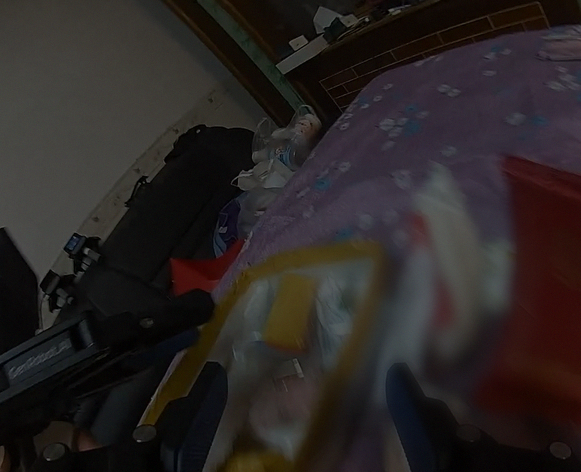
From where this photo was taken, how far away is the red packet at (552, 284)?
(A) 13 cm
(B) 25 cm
(A)

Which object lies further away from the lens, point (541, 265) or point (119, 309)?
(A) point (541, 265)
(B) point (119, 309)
(B)

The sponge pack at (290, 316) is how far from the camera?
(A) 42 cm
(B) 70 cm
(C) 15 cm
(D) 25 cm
(D)

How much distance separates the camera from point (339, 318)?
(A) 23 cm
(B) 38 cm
(A)

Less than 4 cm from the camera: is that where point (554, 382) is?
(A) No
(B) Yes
(A)

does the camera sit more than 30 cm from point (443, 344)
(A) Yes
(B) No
(B)

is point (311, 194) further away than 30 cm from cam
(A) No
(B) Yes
(B)

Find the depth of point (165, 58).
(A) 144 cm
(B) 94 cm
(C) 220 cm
(A)

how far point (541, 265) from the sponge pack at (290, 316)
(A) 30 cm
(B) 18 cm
(B)

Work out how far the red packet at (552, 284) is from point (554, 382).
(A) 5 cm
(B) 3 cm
(A)

